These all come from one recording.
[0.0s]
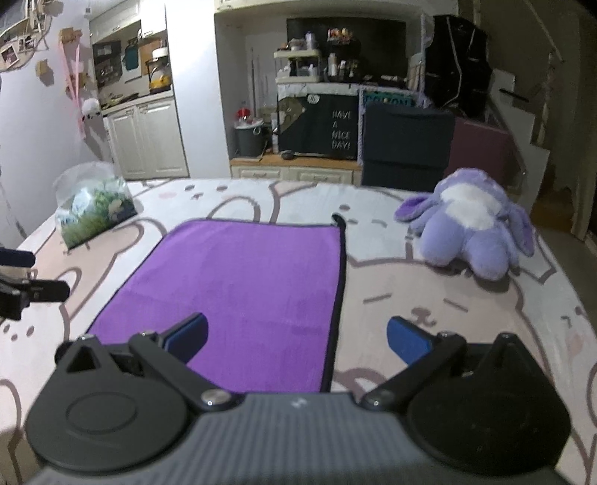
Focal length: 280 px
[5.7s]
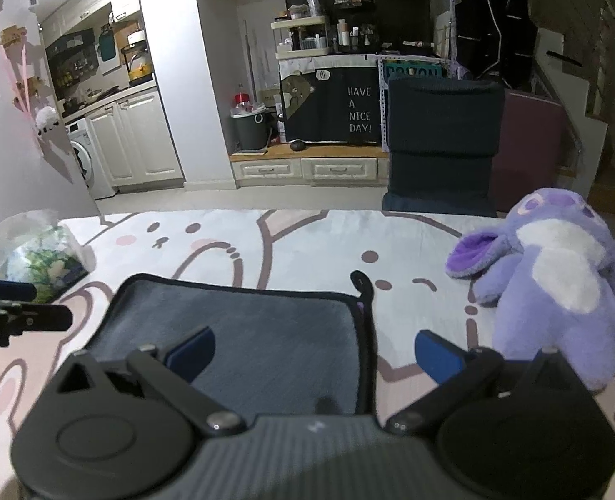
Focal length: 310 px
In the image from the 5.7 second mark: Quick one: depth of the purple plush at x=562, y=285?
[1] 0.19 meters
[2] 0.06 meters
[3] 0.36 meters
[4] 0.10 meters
1
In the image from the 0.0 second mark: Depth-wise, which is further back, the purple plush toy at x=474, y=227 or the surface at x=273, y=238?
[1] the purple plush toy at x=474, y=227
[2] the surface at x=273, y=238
2
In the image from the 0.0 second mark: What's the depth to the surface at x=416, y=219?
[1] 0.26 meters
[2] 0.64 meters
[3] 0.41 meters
3
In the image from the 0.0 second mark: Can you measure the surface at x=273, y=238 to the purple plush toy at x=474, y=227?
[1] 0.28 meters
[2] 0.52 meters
1
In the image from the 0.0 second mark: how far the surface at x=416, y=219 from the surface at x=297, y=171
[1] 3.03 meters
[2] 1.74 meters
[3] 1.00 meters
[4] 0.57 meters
2
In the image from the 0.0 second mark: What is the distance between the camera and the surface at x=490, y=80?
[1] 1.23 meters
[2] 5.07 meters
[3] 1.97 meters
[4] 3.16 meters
1
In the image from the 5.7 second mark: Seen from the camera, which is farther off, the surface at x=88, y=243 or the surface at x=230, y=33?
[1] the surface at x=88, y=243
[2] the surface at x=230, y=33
2
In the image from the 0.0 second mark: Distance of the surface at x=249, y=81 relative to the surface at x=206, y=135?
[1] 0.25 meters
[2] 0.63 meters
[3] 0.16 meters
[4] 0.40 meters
2
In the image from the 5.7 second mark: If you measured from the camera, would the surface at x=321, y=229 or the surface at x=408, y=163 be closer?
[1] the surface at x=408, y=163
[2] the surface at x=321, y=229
2
